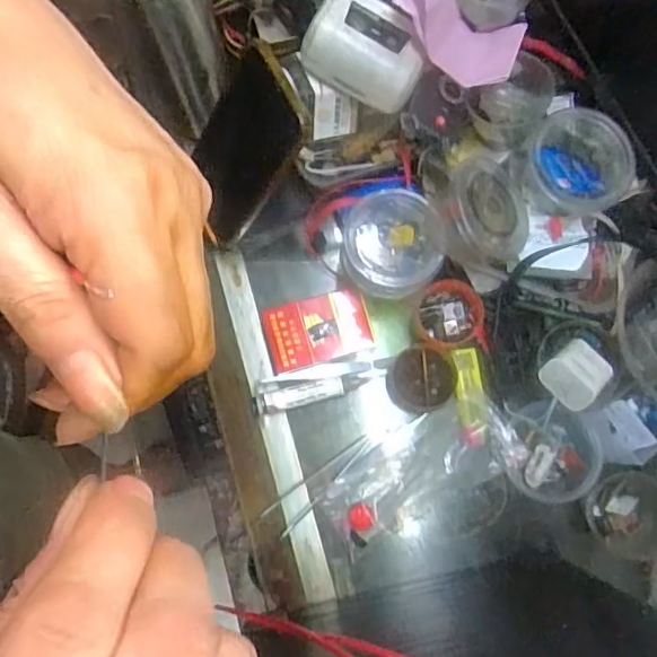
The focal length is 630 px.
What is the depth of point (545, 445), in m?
0.485
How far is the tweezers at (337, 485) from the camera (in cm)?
51.7
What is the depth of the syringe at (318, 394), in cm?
52.3
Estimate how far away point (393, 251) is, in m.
0.472
